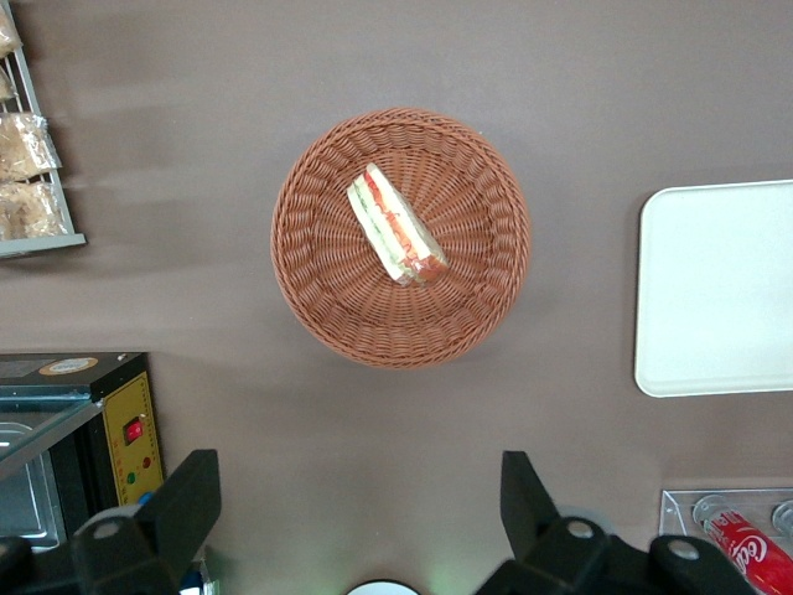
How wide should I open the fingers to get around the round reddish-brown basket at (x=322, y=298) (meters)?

The round reddish-brown basket at (x=322, y=298) is roughly 0.291 m across.

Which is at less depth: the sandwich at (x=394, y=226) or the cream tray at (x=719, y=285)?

From the camera's viewpoint, the closer of the sandwich at (x=394, y=226) and the cream tray at (x=719, y=285) is the sandwich.

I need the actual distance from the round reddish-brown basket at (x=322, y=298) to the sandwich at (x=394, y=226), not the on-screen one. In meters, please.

The vector from the round reddish-brown basket at (x=322, y=298) to the sandwich at (x=394, y=226) has a length of 0.154 m.

